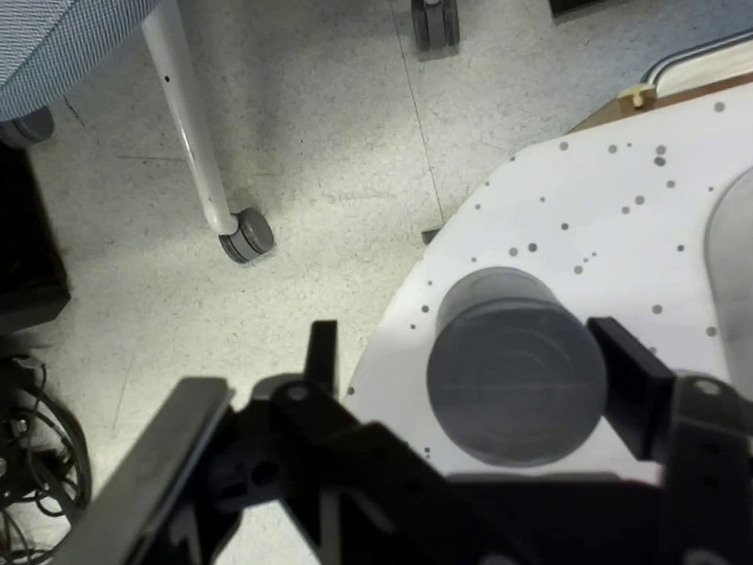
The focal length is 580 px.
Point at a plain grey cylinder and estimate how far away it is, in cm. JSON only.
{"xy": [514, 369], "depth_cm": 13.4}
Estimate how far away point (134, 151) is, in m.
0.836
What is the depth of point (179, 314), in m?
0.848
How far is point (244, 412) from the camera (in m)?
0.120
